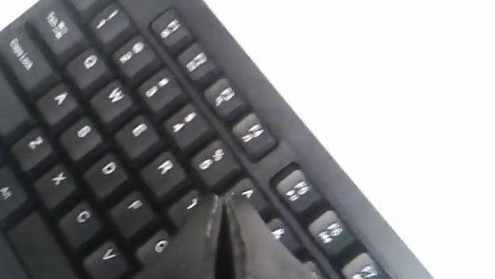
After a 100 millimeters push forward along its pointing axis, is the end effector still shy of the keyboard located at x=115, y=106?
A. Yes
B. No
B
Looking at the wrist feed, should the fingers be moved up or down to point at the keyboard located at x=115, y=106?
A. up
B. down
A
Checking alignment with the keyboard located at x=115, y=106: does the arm go left or right?
A. right
B. left
B
